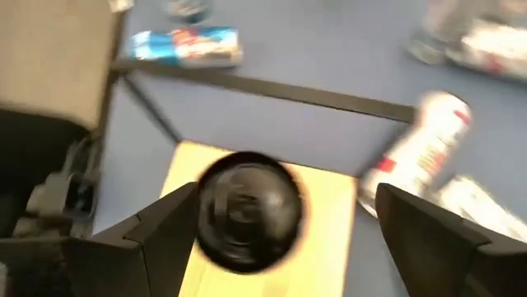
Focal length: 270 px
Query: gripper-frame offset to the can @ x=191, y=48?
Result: 109 millimetres left, then 56 millimetres up, then 272 millimetres forward
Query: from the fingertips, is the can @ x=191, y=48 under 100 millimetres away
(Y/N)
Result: N
